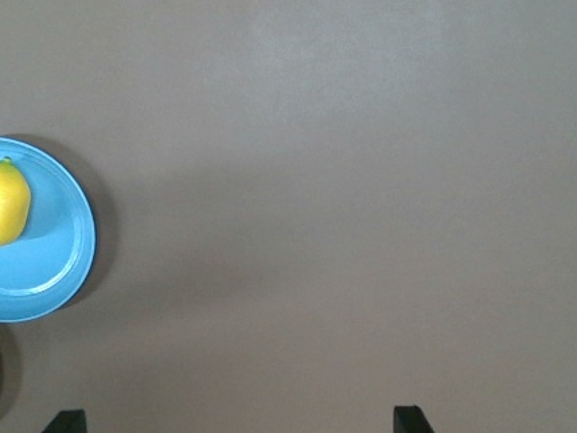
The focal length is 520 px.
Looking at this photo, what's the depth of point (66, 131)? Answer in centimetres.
54.1 centimeters.
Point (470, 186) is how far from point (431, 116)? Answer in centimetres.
8.9 centimeters.
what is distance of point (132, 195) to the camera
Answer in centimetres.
55.7 centimeters.
